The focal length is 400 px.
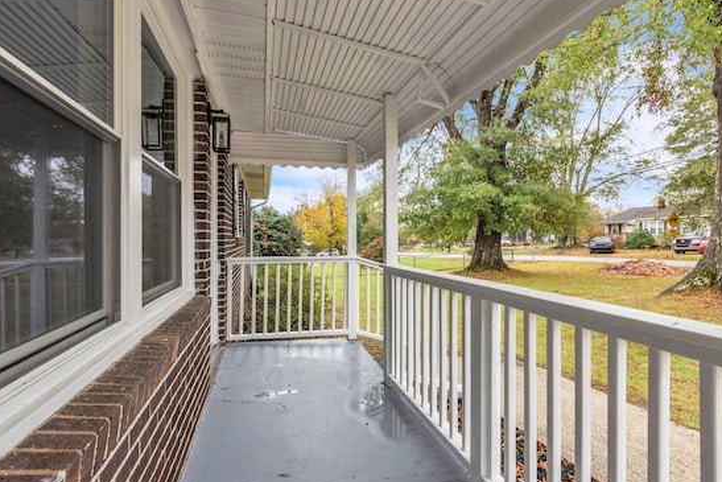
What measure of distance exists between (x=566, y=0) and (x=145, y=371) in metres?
2.47

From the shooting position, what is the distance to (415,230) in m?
9.24

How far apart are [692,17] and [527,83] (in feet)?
16.6

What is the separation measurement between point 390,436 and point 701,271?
2794 mm

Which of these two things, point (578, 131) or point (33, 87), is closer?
point (33, 87)

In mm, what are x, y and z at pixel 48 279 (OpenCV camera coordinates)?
(-839, 103, 1054)

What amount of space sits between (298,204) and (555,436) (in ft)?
52.3

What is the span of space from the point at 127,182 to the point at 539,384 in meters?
3.71

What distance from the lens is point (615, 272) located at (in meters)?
4.31

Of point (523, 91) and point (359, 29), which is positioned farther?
point (523, 91)

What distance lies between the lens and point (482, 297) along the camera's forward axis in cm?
186

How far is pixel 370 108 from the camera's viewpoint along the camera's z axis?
409cm

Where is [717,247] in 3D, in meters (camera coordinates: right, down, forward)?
(2.77, 0.05, 3.24)

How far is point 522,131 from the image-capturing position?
8.48 meters

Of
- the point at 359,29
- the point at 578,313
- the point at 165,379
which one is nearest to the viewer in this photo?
the point at 578,313

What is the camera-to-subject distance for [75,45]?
3.96 ft

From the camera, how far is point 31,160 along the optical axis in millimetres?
971

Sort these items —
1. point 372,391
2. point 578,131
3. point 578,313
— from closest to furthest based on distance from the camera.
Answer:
point 578,313, point 372,391, point 578,131

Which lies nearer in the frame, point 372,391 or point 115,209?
point 115,209

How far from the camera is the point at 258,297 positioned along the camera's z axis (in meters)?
6.36

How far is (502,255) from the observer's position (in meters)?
8.08

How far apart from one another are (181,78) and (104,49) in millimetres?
1620

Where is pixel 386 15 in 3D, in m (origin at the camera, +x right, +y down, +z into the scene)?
(0.15, -1.37, 2.47)
